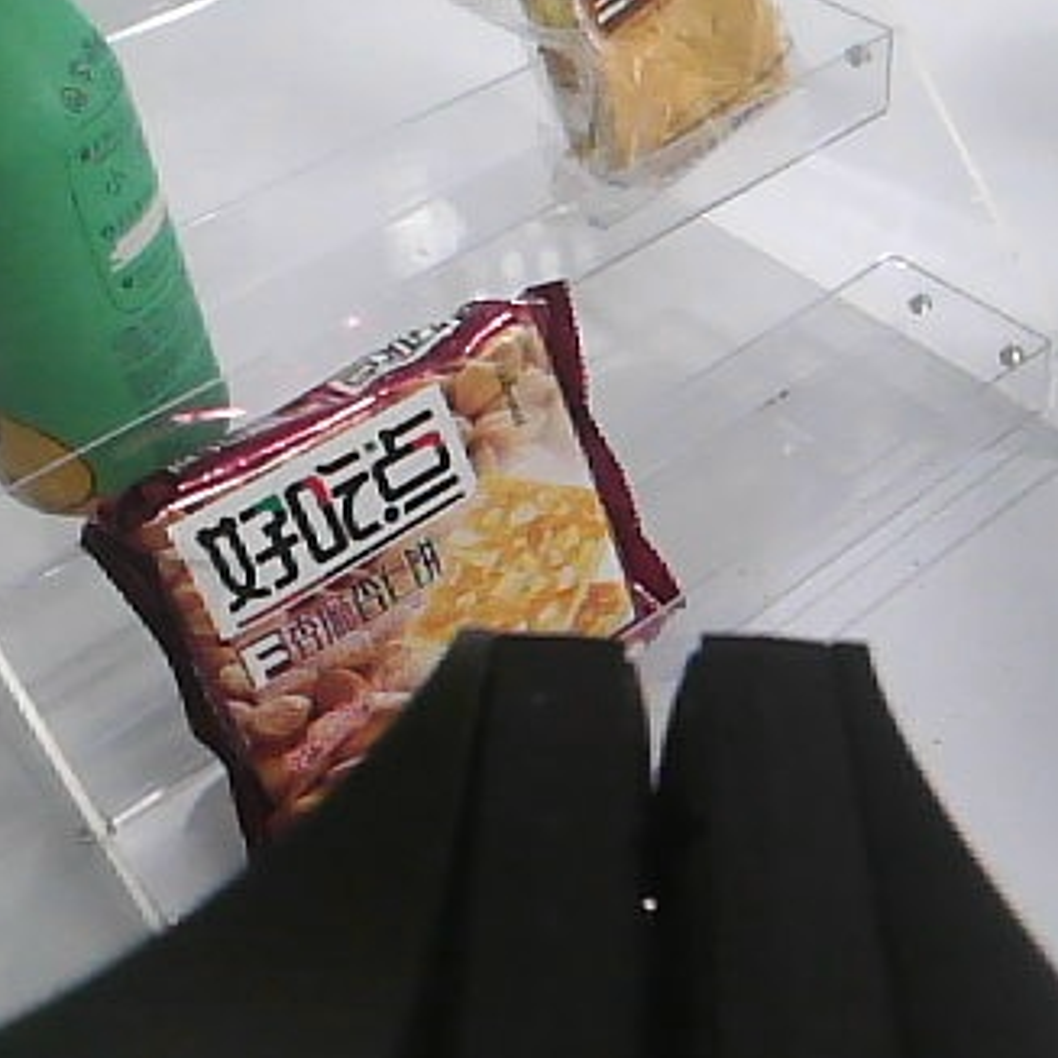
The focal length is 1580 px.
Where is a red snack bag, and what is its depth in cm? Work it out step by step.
Location: (435, 493)
Edges: (178, 675), (599, 441)
Span in the image = √((599 − 178)² + (675 − 441)²) = 482 px
Real span ≈ 13.3 cm
Distance from the camera = focal length × real span ÷ span in the image = 1580 × 13.3 ÷ 482 = 43.6 cm
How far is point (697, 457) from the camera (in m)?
0.57
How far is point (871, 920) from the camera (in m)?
0.08
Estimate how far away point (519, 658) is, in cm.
11.0
